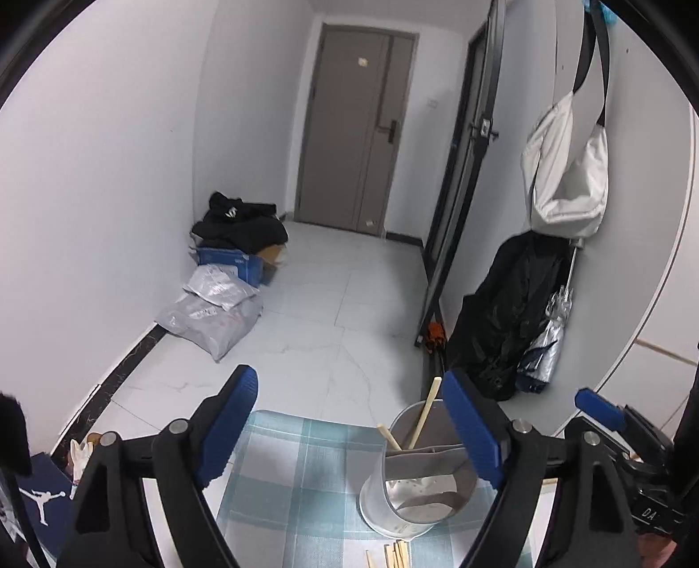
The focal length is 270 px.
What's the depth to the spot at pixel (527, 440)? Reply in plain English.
From the lens, the spot at pixel (527, 440) is about 5.9 centimeters away.

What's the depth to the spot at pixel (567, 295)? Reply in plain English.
From the lens, the spot at pixel (567, 295) is about 42.7 centimeters away.

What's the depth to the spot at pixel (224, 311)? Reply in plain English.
From the lens, the spot at pixel (224, 311) is about 104.7 centimeters away.

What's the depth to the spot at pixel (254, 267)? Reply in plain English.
From the lens, the spot at pixel (254, 267) is about 132.3 centimeters away.

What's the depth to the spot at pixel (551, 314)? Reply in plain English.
From the lens, the spot at pixel (551, 314) is about 43.9 centimeters away.

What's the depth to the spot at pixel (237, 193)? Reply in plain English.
From the lens, the spot at pixel (237, 193) is about 151.7 centimeters away.

